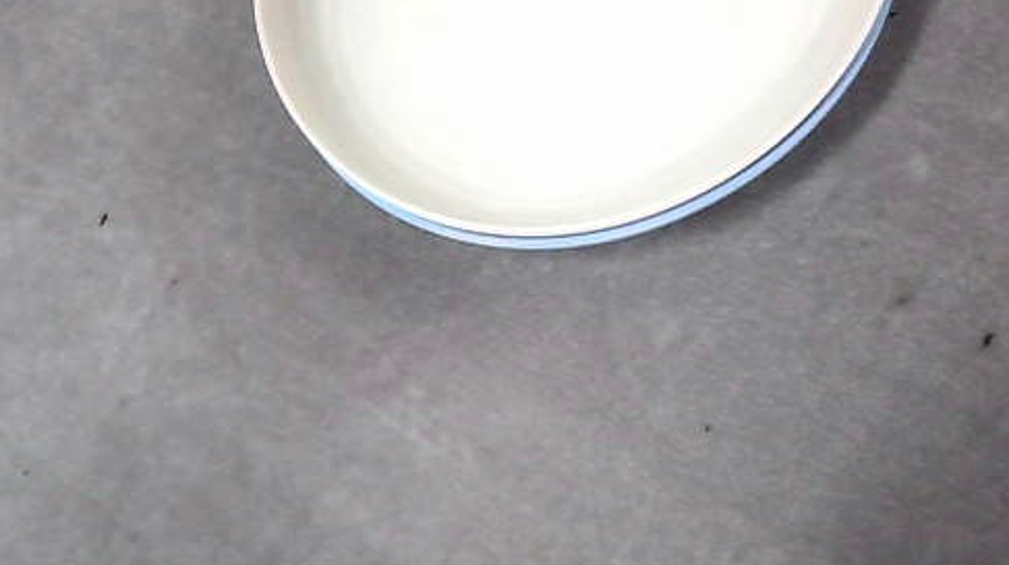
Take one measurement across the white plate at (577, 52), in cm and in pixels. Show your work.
True span ≈ 18.0 cm
Edges: (270, 73), (858, 73)
Span in pixels = 858 - 270 = 588 px
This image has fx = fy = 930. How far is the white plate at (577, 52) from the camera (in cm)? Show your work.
Depth = focal length · true span / span in pixels = 930 · 18.0 / 588 = 28.5 cm
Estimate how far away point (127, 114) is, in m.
0.366
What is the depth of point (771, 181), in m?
0.287
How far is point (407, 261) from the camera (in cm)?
31.8
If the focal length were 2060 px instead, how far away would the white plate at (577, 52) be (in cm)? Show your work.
Depth = focal length · true span / span in pixels = 2060 · 18.0 / 588 = 63.1 cm
